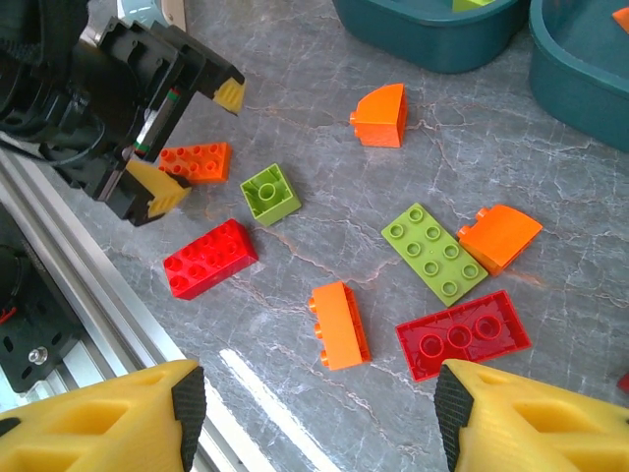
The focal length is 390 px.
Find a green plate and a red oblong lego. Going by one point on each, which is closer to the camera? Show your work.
Green plate: at (432, 253), depth ~ 23.8 cm
Red oblong lego: at (209, 258), depth ~ 27.4 cm
Comparison: 23.8 < 27.4
Answer: green plate
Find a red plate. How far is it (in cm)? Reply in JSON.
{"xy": [462, 334], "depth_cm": 21.1}
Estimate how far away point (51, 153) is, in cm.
23.1
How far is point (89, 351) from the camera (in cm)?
30.4
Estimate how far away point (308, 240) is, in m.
0.277
